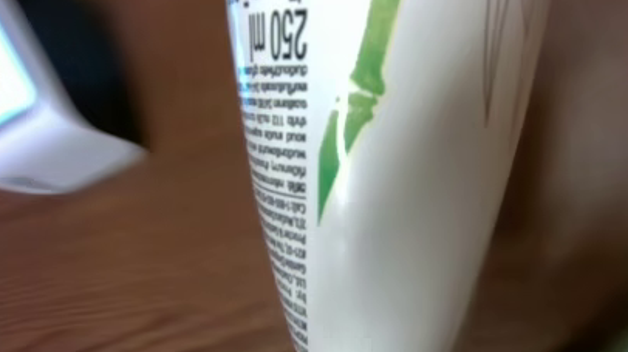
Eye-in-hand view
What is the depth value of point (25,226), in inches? approximately 15.4 inches
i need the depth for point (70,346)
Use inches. approximately 14.3 inches
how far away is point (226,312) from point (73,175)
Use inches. approximately 5.3 inches
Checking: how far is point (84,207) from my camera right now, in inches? approximately 14.4 inches
